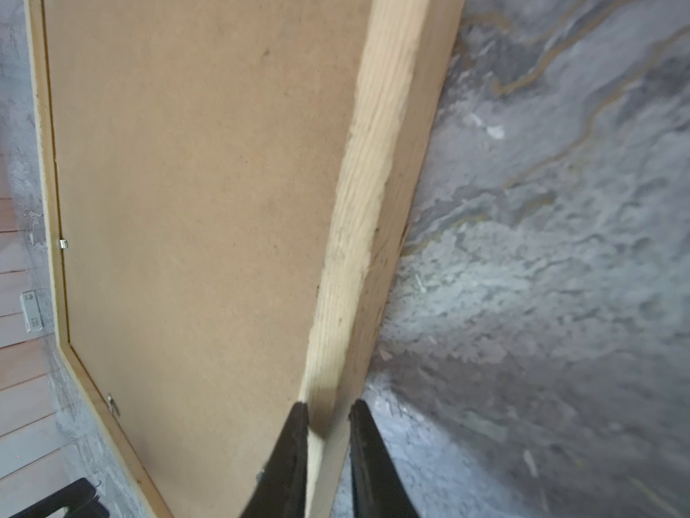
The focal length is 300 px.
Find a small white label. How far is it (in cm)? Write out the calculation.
Position in the image: (29, 297)
Endpoints: (26, 292), (35, 330)
Size in pixels = √((35 - 26)² + (330 - 292)²) = 39 px
Real size ≈ 5.7 cm
Distance = focal length × real size / size in pixels = 300 × 5.7 / 39 = 43.8 cm
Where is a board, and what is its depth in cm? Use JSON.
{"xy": [236, 107], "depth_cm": 10.8}
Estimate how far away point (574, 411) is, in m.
0.072
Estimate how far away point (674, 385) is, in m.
0.061
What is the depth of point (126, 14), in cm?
15.0
